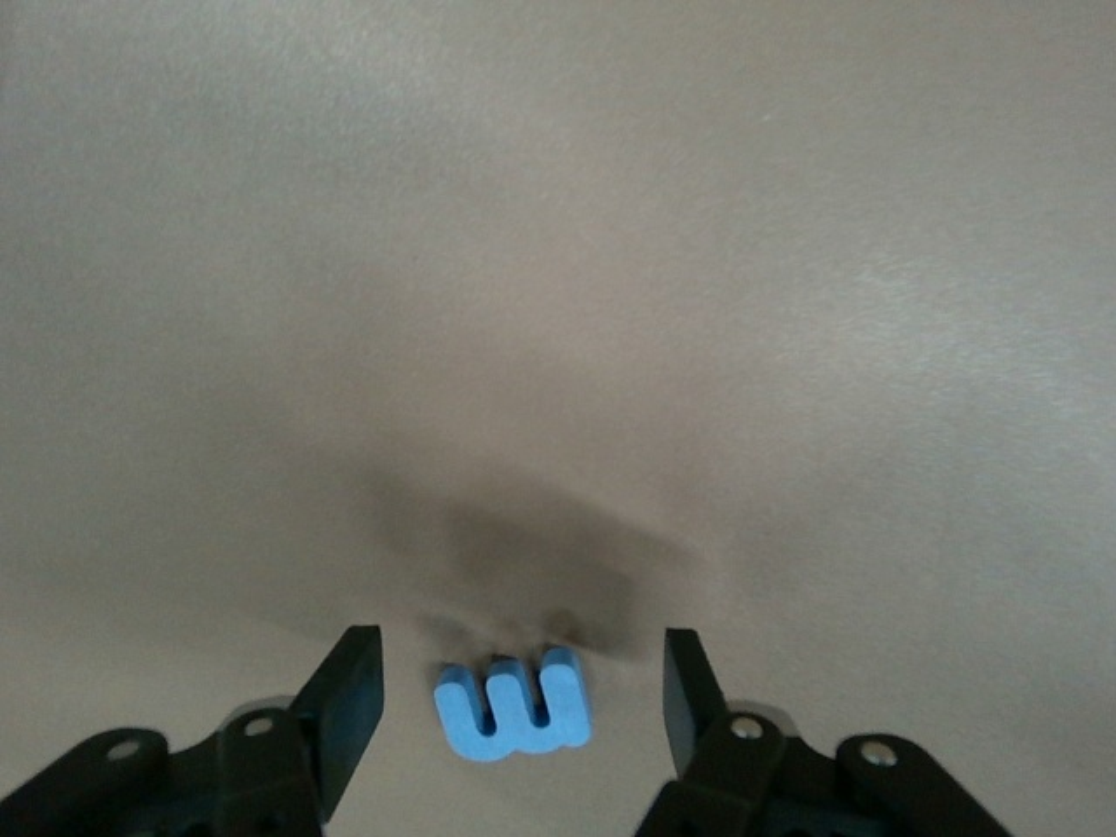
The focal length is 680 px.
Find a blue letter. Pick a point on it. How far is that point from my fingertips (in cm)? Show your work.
Where the fingertips would meet: at (521, 681), depth ≈ 16.4 cm
Blue letter: at (510, 707), depth ≈ 16.7 cm
Forward = object depth − fingertip depth = 16.7 − 16.4 = 0.3 cm
Right of the fingertips ≈ -0.3 cm
Down from the fingertips ≈ 0.7 cm
Straight-line distance = √(forward² + right² + down²) = √(0.3² + (-0.3)² + 0.7²) = 0.8 cm
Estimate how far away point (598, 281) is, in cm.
14.9
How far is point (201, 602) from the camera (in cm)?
17.2
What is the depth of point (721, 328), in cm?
15.0
